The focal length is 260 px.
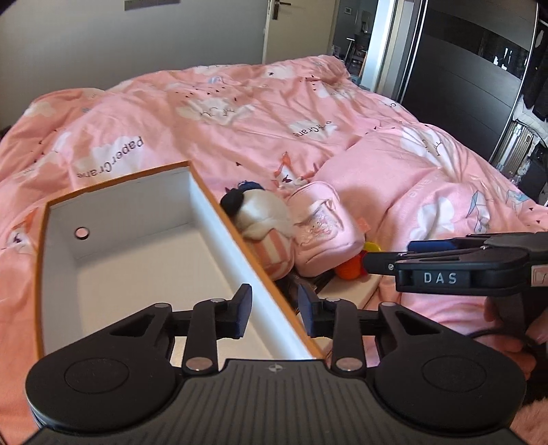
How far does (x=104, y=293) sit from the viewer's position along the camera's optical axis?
283 mm

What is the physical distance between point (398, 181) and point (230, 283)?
12.11 inches

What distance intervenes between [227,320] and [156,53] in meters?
2.082

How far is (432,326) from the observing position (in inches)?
2.88

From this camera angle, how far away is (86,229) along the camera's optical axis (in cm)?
29.2

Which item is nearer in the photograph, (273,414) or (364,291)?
(273,414)

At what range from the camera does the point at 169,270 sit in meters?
0.332

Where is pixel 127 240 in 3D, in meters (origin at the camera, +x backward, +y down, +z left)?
(-0.349, 0.018, 0.228)

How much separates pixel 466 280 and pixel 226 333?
129 millimetres

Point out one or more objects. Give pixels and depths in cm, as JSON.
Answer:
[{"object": "white door", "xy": [298, 30], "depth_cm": 179.7}, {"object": "dark wardrobe", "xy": [462, 79], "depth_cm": 125.6}]

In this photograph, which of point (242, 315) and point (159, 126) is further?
point (159, 126)

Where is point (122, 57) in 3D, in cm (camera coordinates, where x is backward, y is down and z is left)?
(-128.7, -124.7, 110.7)

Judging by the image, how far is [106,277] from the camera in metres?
0.300

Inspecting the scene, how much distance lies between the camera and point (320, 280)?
332 millimetres

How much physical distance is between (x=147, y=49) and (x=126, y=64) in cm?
18.9

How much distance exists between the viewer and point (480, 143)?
4.508 feet

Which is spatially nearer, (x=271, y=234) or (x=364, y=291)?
(x=271, y=234)

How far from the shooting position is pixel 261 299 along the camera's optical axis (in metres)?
0.238
